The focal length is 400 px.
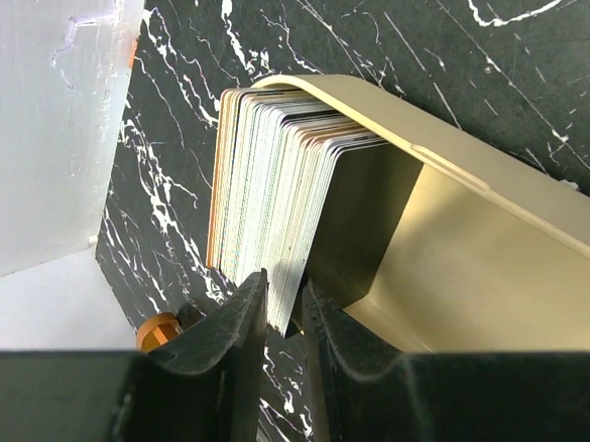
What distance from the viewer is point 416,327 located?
7.16 inches

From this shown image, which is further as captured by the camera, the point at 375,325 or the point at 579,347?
the point at 375,325

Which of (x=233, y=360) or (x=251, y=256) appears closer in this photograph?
(x=233, y=360)

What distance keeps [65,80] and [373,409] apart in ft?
1.188

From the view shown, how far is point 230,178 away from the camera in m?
0.153

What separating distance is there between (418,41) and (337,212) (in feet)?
0.244

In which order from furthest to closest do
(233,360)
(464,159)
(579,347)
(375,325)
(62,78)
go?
(62,78)
(375,325)
(579,347)
(464,159)
(233,360)

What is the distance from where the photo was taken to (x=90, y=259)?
557 mm

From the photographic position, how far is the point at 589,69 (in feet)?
0.383

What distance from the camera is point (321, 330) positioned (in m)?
0.090

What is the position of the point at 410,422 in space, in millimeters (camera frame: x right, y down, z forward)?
(10, 17, 32)

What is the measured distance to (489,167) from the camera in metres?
0.116

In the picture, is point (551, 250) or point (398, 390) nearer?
point (398, 390)

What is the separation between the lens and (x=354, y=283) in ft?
0.580

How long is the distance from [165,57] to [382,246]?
0.683 ft

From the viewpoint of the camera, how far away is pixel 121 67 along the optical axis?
1.094 feet

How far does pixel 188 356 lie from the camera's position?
72 millimetres

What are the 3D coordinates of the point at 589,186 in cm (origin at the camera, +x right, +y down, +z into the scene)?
(9.2, -1.1, 12.4)

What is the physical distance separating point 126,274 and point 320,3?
1.323 ft

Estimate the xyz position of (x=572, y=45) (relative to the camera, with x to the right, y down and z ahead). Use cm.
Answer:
(8.2, -5.2, 11.8)

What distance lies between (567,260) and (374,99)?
85 mm

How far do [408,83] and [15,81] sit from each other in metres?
0.293

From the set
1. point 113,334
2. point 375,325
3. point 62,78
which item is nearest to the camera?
point 375,325
